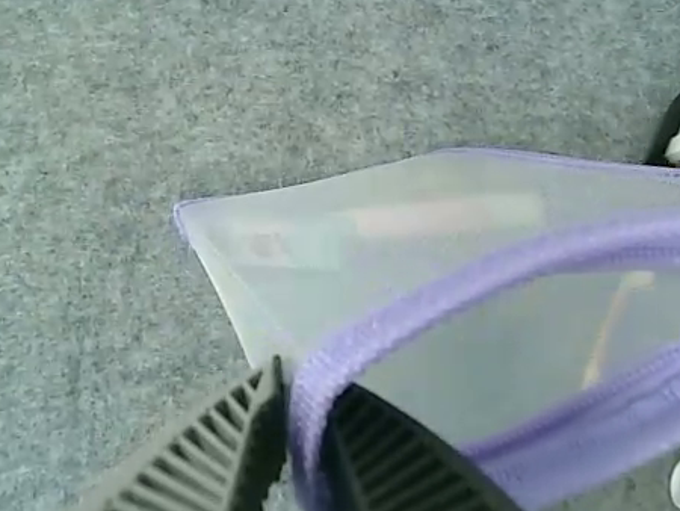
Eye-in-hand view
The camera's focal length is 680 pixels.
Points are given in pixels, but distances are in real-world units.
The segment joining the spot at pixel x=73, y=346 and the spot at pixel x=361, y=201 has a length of 14 centimeters.
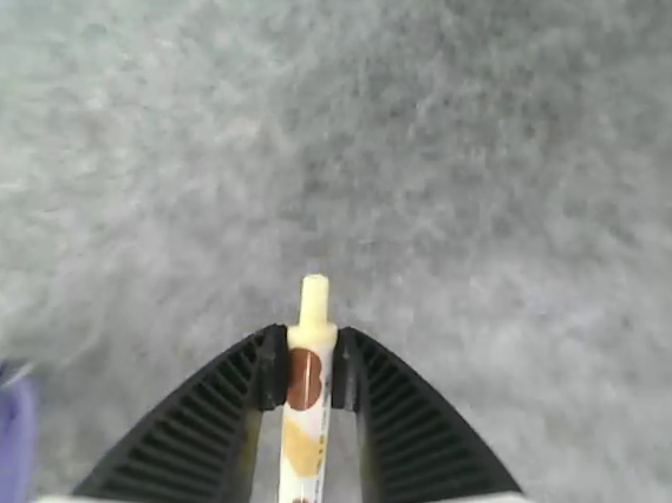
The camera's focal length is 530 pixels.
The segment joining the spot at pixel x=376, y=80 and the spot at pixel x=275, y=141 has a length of 3 centimeters.
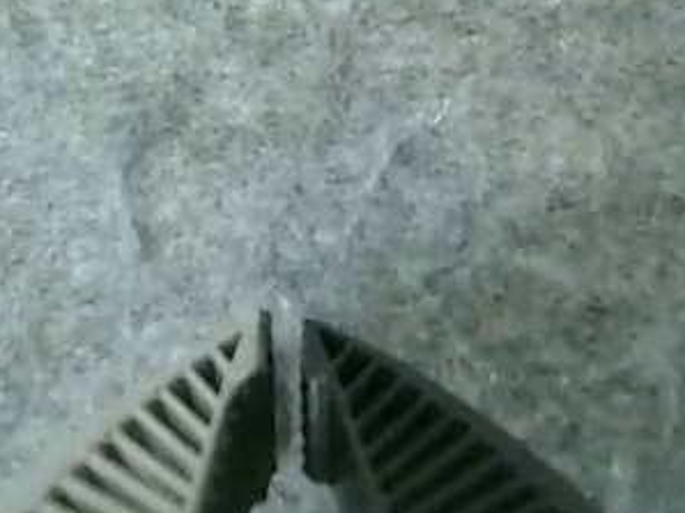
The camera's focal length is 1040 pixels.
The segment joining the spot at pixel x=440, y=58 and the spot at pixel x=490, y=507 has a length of 10 centimeters.
